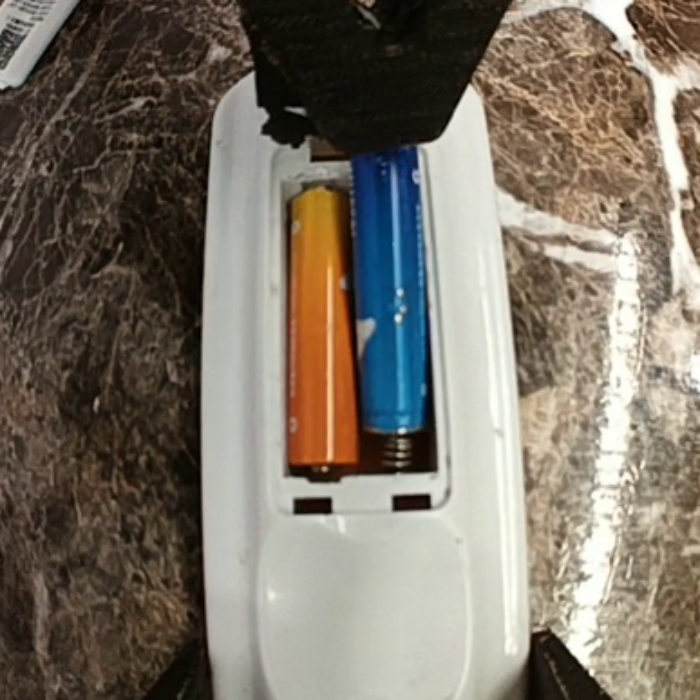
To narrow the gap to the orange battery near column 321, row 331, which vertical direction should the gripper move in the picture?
Up
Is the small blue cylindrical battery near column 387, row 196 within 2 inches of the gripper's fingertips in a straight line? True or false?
False
